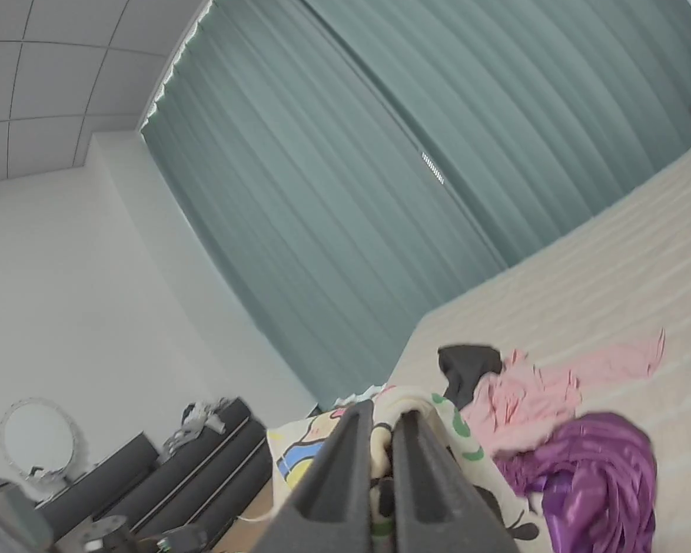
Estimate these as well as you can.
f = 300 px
[request] Does the gap between the lens and the point at <309, 132> exceed 10 feet? Return a boolean.
[reply] false
[request] Distance from the point at <196, 370> to the point at <152, 152>? Report lengths in feet. Tell me briefly.
[reply] Around 6.1 feet.
[request] How far does the camera sit from the point at <196, 370>? Report lengths in feet. Tell me briefly.
[reply] Somewhere near 7.0 feet.
[request] Depth to the point at <481, 281>, please. Report lengths in feet. Answer in a sentence.
[reply] That's 4.8 feet.
[request] From where this photo was taken, how far away is the point at <385, 270>? Report lengths in feet. Tell me briefly.
[reply] Around 5.5 feet.
[request] distance from camera to the point at <459, 160>? Report lengths in feet. Tell me briefly.
[reply] About 4.3 feet.
